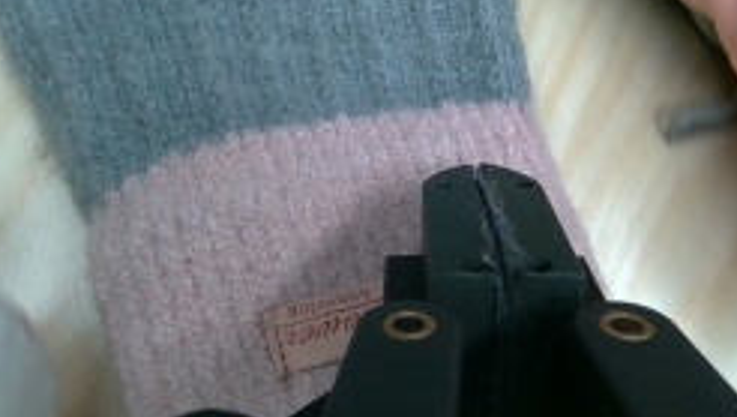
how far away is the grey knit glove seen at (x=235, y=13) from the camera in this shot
115 mm
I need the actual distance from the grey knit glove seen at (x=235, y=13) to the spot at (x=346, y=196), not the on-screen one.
39 mm
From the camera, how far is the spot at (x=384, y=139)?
115 mm
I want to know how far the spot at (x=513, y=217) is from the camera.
87 mm
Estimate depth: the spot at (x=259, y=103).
113 mm
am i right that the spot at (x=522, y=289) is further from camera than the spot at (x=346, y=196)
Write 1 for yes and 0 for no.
0
